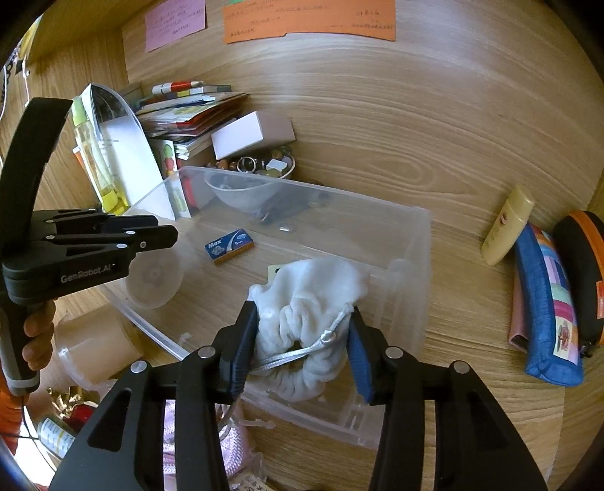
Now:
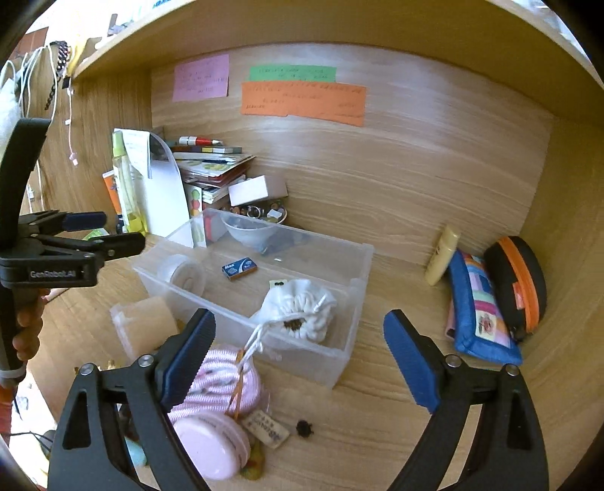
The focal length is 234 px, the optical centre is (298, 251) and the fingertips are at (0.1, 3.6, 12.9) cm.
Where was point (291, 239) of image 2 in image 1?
[303, 199]
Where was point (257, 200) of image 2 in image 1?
[249, 147]
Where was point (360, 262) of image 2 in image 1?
[407, 234]
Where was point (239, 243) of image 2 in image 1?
[232, 209]
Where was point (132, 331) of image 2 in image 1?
[78, 356]
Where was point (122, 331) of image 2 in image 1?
[67, 358]
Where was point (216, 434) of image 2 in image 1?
out of view
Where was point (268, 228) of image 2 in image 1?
[267, 185]
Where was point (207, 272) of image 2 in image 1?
[187, 255]
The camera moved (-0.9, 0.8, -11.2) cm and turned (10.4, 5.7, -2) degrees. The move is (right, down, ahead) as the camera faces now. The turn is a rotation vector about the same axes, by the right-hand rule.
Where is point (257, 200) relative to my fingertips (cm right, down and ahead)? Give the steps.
Same point in image 1: (249, 147)
Lens distortion: too large to triangulate
Depth by eye ≈ 35.0 cm
Right of the camera ≈ -6.3 cm
Down from the camera ≈ -7.8 cm
Offset = (right, down, depth) − fingertips = (-6.3, -7.8, 35.0) − (0.1, 3.6, 12.9) = (-6.4, -11.4, 22.1) cm
Between the fingers? no
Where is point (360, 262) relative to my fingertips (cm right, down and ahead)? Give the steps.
Same point in image 1: (407, 234)
Lens distortion: too large to triangulate
Depth by eye ≈ 29.7 cm
Right of the camera ≈ 8.1 cm
Down from the camera ≈ 1.5 cm
Offset = (right, down, depth) − fingertips = (8.1, 1.5, 29.7) − (0.1, 3.6, 12.9) = (8.0, -2.1, 16.8) cm
Between the fingers? no
